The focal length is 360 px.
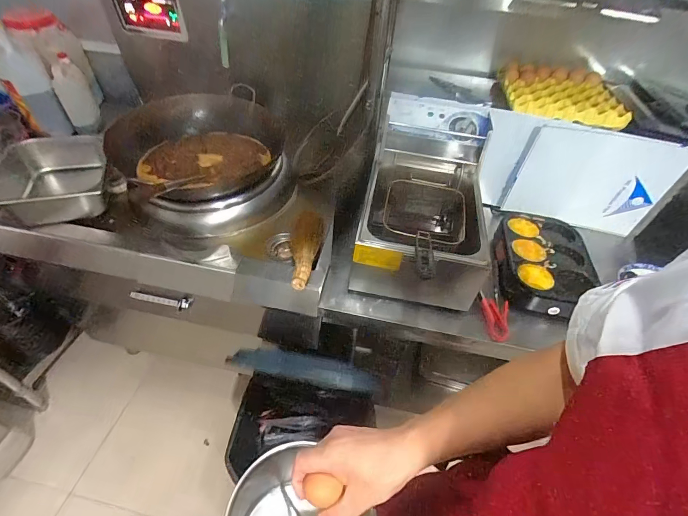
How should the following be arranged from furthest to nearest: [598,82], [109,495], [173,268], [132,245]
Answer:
1. [109,495]
2. [598,82]
3. [132,245]
4. [173,268]

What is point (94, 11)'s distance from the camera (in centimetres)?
116.8

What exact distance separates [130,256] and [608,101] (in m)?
1.349

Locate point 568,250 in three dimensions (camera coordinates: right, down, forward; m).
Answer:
(0.586, -0.020, 0.934)

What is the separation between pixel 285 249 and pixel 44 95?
35.91 inches

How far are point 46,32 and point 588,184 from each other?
6.076ft

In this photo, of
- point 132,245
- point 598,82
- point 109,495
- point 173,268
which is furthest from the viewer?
point 109,495

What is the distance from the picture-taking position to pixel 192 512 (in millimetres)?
1231

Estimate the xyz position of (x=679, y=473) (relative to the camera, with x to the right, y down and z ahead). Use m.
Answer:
(0.203, 0.131, 0.217)

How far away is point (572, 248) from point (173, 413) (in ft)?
4.857

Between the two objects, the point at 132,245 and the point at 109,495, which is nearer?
the point at 132,245

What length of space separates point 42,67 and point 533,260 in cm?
152.7

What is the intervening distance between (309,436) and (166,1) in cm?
146.7

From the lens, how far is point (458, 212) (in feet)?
3.444

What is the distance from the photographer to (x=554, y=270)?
2.867 feet

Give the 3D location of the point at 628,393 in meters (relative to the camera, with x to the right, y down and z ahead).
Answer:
(0.194, 0.092, 0.244)

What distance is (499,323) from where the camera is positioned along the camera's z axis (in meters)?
0.807

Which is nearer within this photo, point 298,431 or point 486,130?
point 486,130

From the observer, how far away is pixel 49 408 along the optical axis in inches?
53.13

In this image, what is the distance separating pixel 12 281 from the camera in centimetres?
117.7

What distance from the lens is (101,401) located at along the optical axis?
1.385 meters

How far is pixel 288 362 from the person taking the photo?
826 mm

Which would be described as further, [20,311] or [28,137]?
[20,311]
